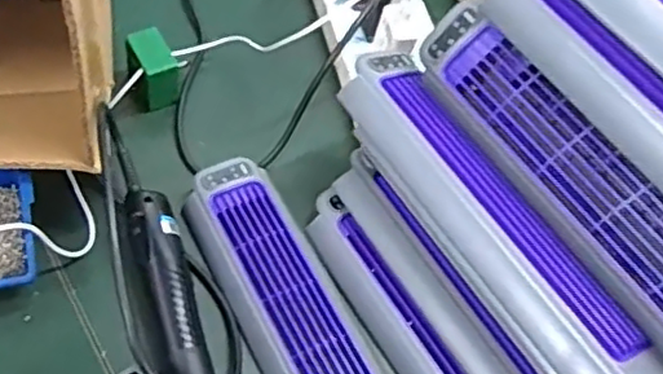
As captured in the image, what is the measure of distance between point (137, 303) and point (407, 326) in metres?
0.207

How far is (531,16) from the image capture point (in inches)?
20.65

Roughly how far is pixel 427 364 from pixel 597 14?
0.867 ft

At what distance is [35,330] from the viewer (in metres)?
0.539

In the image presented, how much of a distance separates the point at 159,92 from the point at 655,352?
43.6 cm

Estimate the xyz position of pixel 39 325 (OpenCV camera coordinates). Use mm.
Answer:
(-231, 109, 541)

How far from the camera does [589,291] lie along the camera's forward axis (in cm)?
50.9

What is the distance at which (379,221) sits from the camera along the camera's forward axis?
1.957ft

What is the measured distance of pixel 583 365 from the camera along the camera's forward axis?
1.559 ft

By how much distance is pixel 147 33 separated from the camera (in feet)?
2.135

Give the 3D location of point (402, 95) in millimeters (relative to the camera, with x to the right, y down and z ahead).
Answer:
(49, -68, 569)

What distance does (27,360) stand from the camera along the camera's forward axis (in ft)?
1.729

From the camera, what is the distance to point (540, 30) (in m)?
0.524

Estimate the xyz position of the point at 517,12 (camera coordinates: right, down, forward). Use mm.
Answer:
(119, -115, 527)

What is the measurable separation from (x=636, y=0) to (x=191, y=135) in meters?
0.369

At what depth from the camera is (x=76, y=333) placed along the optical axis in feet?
1.769
